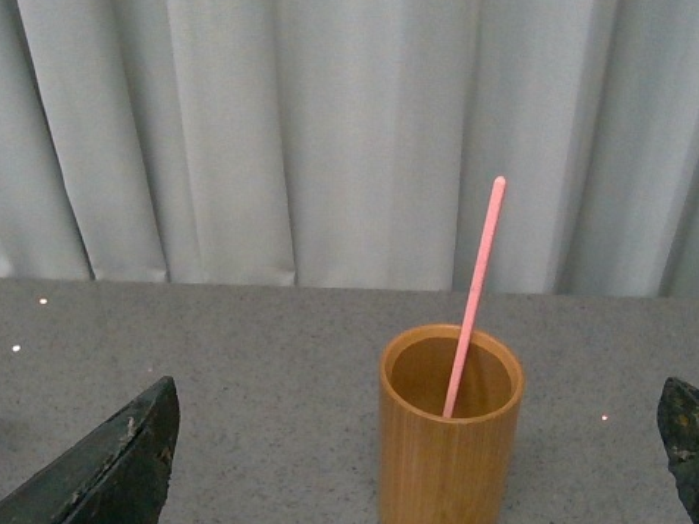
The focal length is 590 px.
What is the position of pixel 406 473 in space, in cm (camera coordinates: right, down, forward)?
(3.2, 12.1, 33.3)

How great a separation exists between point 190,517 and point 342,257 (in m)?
0.31

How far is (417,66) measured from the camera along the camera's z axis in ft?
1.67

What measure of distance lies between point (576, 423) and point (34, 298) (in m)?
0.54

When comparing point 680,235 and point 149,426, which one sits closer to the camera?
point 149,426

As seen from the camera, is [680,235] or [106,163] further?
[680,235]

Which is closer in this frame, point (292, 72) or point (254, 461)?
point (254, 461)

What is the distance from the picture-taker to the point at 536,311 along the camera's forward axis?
0.60 meters

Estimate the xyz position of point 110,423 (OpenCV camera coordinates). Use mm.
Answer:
(-35, 24, 85)

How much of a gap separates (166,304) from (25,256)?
0.579 feet

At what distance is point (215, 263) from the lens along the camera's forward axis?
630 millimetres

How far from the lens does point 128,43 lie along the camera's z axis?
0.54 metres

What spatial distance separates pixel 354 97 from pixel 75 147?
0.876 ft

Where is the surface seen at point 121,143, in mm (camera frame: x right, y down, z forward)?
(-219, -114, 562)

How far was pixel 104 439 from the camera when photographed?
0.267 feet

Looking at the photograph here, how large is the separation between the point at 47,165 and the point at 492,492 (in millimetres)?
510

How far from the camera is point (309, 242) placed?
63.5 centimetres

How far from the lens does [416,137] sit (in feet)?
1.78

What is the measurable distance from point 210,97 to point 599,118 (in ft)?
1.24

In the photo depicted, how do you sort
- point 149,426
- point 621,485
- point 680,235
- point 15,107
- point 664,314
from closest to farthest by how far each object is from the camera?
1. point 149,426
2. point 621,485
3. point 15,107
4. point 664,314
5. point 680,235

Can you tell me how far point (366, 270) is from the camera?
0.63m

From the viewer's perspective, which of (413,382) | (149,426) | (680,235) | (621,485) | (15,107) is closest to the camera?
(149,426)

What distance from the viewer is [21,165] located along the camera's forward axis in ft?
1.90
